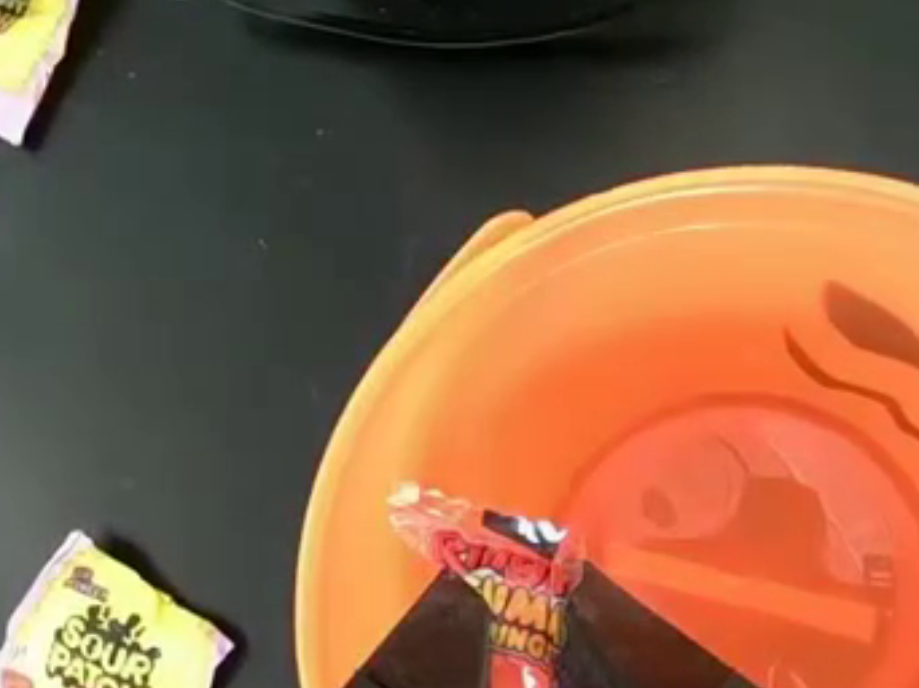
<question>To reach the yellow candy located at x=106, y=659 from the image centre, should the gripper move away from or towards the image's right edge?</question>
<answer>away from</answer>
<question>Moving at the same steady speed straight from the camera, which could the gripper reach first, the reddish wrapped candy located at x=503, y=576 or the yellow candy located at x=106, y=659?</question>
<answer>the reddish wrapped candy</answer>
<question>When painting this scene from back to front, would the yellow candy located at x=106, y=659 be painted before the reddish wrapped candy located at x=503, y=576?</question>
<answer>yes</answer>
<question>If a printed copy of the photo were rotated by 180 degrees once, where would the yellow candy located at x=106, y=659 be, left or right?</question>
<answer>right</answer>
